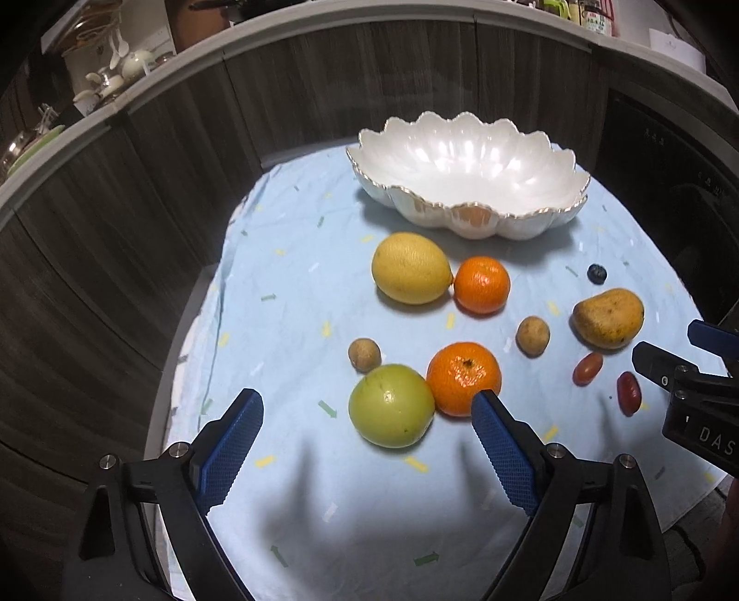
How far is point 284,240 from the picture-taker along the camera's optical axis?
11.70 inches

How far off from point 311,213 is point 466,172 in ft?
0.724

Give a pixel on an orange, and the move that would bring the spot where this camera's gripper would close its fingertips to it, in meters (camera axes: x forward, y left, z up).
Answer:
(481,285), offset (0.064, -0.085, 0.056)

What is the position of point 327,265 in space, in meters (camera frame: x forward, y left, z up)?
(0.266, 0.037, 0.047)

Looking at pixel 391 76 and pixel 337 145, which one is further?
pixel 337 145

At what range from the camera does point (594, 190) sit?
0.292 m

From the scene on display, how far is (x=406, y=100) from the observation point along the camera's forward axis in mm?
531

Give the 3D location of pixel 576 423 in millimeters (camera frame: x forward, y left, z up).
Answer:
(146, -146, -75)

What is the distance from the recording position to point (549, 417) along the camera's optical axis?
6.07 inches

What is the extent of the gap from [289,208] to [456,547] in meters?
0.383

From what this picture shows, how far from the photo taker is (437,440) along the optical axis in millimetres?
162

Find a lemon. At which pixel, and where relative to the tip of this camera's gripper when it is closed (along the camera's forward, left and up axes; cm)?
[411,268], offset (6.4, -3.2, 6.7)

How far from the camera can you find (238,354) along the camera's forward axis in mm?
218

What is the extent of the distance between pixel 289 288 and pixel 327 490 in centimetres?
17.5

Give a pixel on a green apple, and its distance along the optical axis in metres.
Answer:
[391, 406], 0.138 metres

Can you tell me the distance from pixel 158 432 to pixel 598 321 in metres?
0.981

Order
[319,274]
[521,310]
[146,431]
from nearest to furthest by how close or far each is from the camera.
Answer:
[521,310]
[319,274]
[146,431]

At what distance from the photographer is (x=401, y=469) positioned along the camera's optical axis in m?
0.154

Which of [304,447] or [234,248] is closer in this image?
[304,447]

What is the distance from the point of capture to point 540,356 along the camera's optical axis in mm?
182
